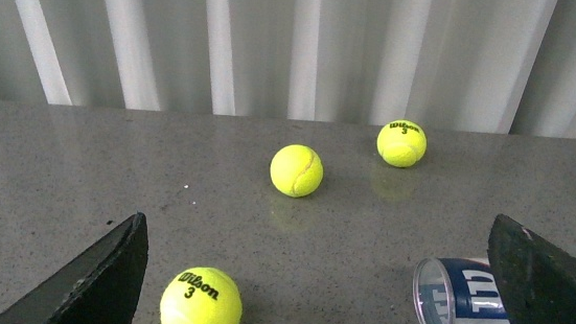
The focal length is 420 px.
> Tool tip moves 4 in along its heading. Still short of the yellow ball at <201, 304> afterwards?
Yes
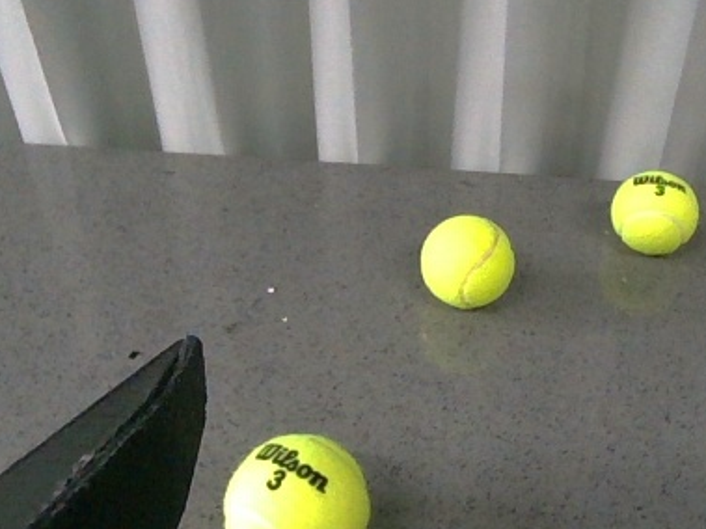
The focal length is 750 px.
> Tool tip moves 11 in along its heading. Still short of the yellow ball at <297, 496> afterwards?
No
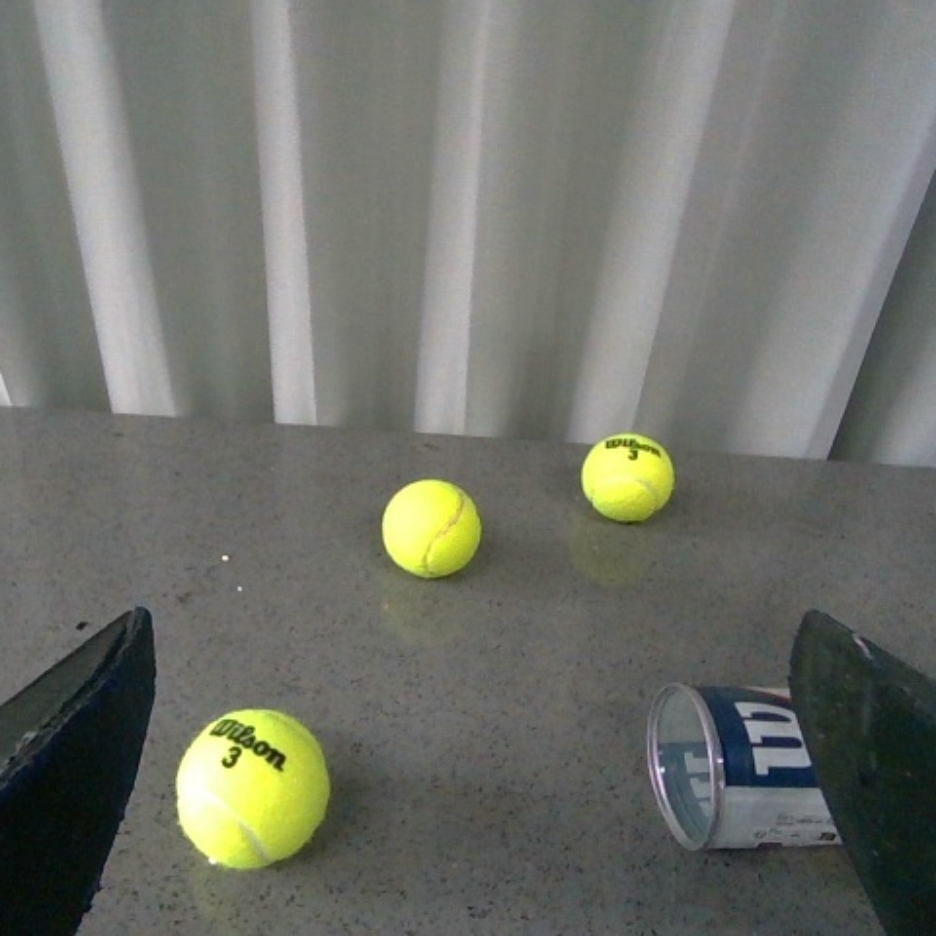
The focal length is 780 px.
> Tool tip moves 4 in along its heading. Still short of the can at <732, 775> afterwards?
Yes
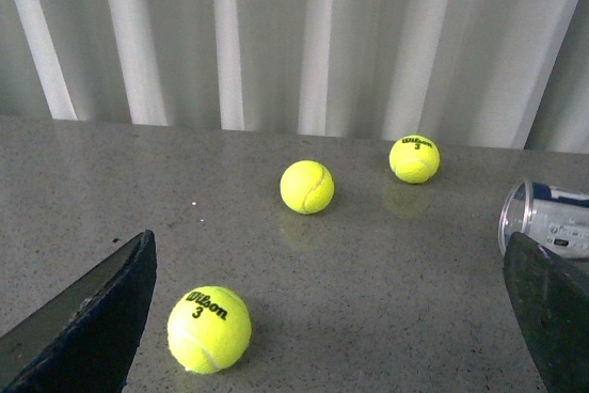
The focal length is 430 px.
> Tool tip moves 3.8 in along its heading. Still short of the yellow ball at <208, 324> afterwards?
Yes
